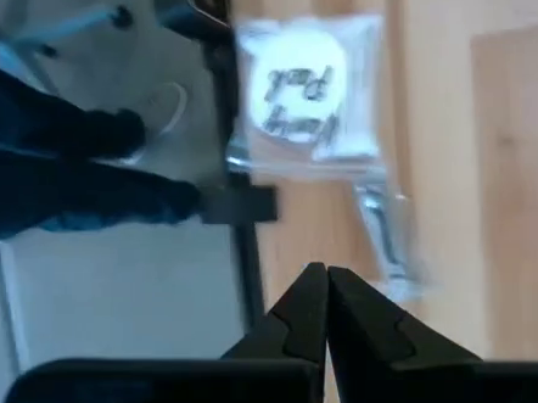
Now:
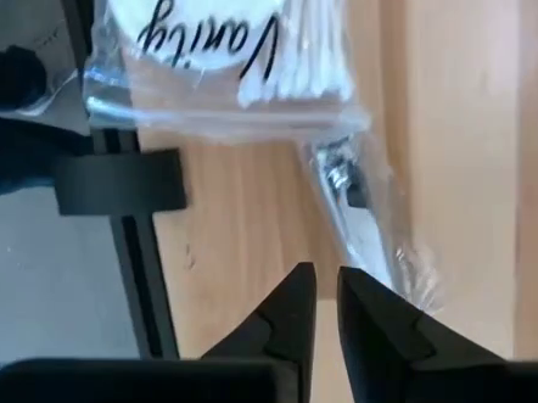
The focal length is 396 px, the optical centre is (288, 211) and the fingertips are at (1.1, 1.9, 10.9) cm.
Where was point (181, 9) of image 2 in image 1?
[285, 112]
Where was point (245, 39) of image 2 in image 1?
[317, 126]
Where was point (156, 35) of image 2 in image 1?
[271, 125]
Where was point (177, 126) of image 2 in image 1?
[275, 172]
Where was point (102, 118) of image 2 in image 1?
[234, 167]
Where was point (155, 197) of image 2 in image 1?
[258, 214]
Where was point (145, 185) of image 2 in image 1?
[253, 206]
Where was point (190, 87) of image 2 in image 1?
[285, 150]
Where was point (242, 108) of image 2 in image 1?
[314, 162]
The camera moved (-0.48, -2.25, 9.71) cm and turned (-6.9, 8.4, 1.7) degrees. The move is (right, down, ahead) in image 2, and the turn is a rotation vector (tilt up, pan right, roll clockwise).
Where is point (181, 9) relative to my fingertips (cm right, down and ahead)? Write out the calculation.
Match in image 1: (285, 112)
Lens distortion: small
Corrected for the turn = (285, 112) rotated by (6.9, -8.4, -1.7) degrees = (221, 59)
Shift in y = 59 - 9 = 50 px
Pixels from centre = 59 - 211 = -152 px
Depth = (focal length * move down - pixels from centre * move ahead) / shift = (396 * (-2.25) - (-152) * 9.71) / 50 = (-891 - (-1475.92)) / 50 = 584.92 / 50 = 11.7 cm
Right of the camera = (x - centre x) * depth / focal length = (181 - 288) * 11.7 / 396 = -3.2 cm
Down from the camera = (y - centre y) * depth / focal length = (9 - 211) * 11.7 / 396 = -6.0 cm
Offset = (right, down, depth) - fingertips = (-3.2, -6.0, 11.7) - (1.1, 1.9, 10.9) = (-4.3, -7.9, 0.8) cm
Is that point where the fingertips would close? no
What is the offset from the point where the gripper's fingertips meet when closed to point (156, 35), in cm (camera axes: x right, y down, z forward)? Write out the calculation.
Match in image 1: (271, 125)
Lens distortion: small
Corrected for the turn = (271, 125) rotated by (6.9, -8.4, -1.7) degrees = (207, 73)
Shift in x = 207 - 156 = 51 px
Pixels from centre = 207 - 288 = -81 px
Depth = (focal length * move right - pixels from centre * move ahead) / shift = (396 * (-0.48) - (-81) * 9.71) / 51 = (-190.08 - (-786.51)) / 51 = 596.43 / 51 = 11.7 cm
Right of the camera = (x - centre x) * depth / focal length = (156 - 288) * 11.7 / 396 = -3.9 cm
Down from the camera = (y - centre y) * depth / focal length = (35 - 211) * 11.7 / 396 = -5.2 cm
Offset = (right, down, depth) - fingertips = (-3.9, -5.2, 11.7) - (1.1, 1.9, 10.9) = (-5.0, -7.1, 0.8) cm
Is that point where the fingertips would close? no
